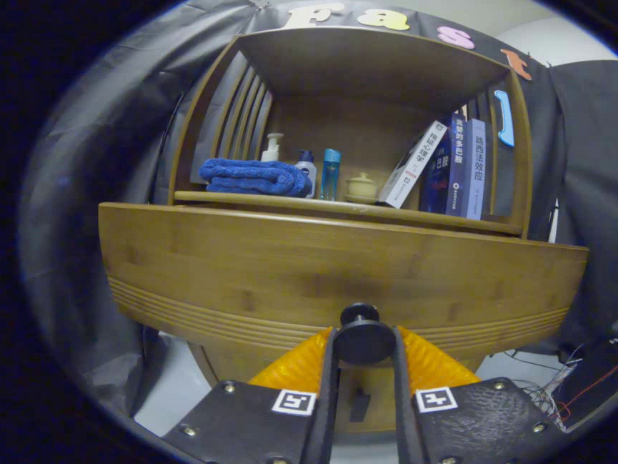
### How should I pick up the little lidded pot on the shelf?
Hold it by the body, keeping the lid steady.

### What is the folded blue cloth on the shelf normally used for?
It is normally used for drying or wiping things.

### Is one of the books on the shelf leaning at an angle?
Yes, a white one is leaning.

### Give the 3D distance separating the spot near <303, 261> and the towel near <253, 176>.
approx. 24.2 cm

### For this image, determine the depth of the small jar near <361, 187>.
approx. 51.9 cm

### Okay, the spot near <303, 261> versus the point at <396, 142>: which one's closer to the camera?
the spot near <303, 261>

